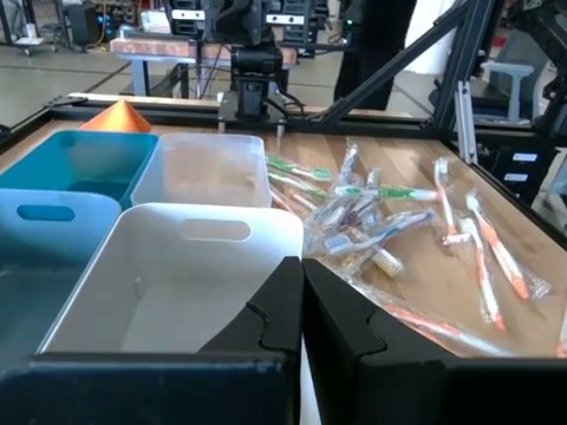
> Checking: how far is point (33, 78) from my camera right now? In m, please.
3.958 metres or so.
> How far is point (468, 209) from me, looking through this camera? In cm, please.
Somewhere near 50.1 centimetres.
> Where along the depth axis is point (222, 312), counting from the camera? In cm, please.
It's about 31.3 centimetres away.
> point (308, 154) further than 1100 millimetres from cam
no
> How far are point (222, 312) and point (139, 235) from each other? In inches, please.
Somewhere around 3.6 inches.
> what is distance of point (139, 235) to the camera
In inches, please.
Around 11.8 inches.
